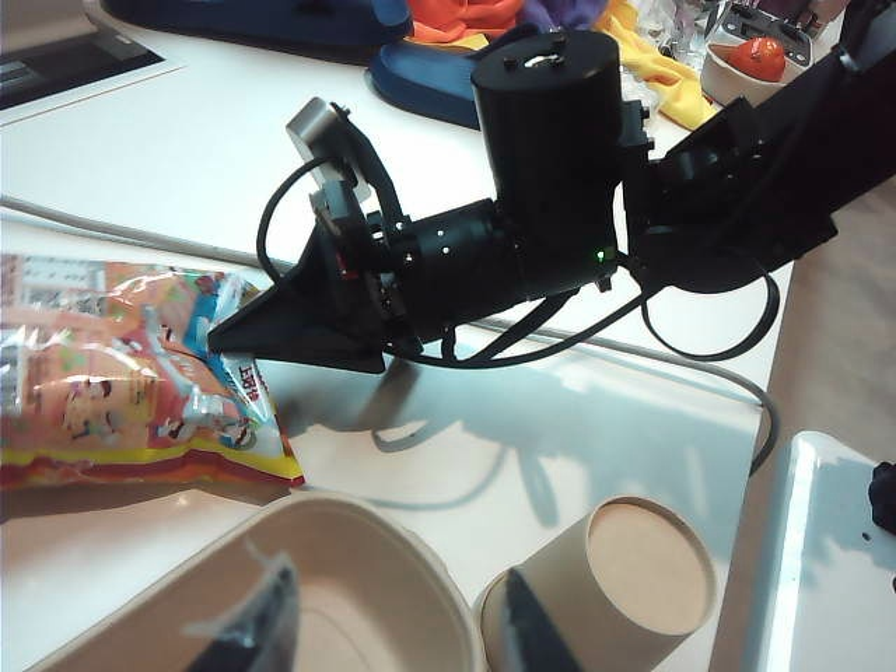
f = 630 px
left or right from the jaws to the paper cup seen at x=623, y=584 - Right
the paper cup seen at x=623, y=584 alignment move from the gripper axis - Right by 6.7 cm, then down by 10.9 cm
